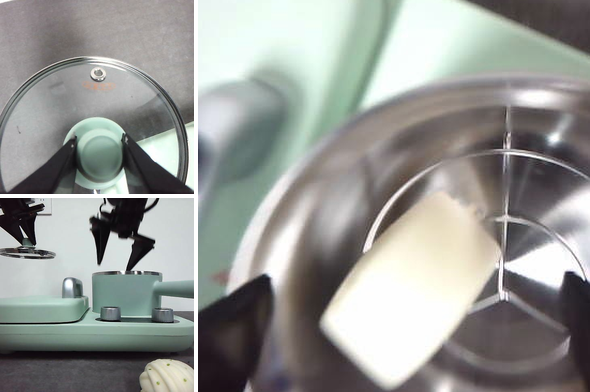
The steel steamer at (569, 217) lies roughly 6.7 centimeters from the fingertips.
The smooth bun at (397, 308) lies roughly 2.7 centimeters from the fingertips.
